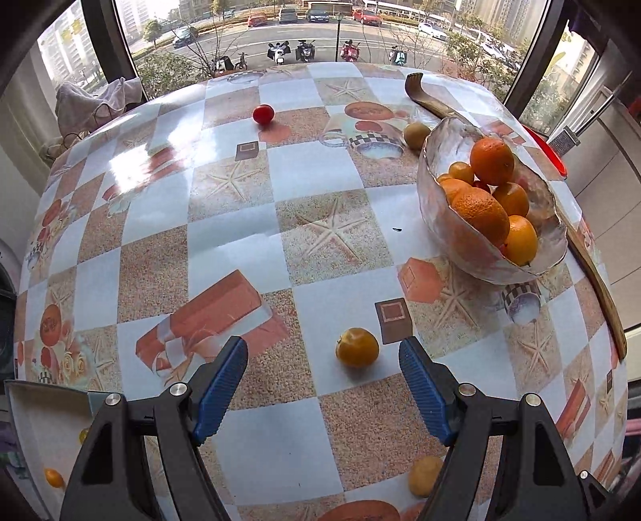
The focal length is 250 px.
Input: Depth estimate for the surface at (295,253), please. (in inches)
Output: 6.0 inches
Input: Is the surface at (450,174) further away from the camera than the surface at (320,443)? Write 1 for yes and 0 for no.
Output: 1
Input: Estimate the camera's range to the table @ (224,256). (in inches)
Output: 5.9 inches
Input: How far does the table @ (224,256) sit from the surface at (386,346)? (in inches)
Output: 4.4 inches
Input: The surface at (386,346) is how far from the camera? (in inches)
Output: 5.2 inches
Input: Estimate the distance from the camera to the surface at (401,213). (in inches)
Output: 6.5 inches
Input: Measure the straight-line distance from the surface at (295,253) to the surface at (303,191). (in inches)
Output: 2.0 inches
Input: Is the distance from the camera to the surface at (303,191) smaller than the distance from the camera to the surface at (249,312)? Write 1 for yes and 0 for no.
Output: 0
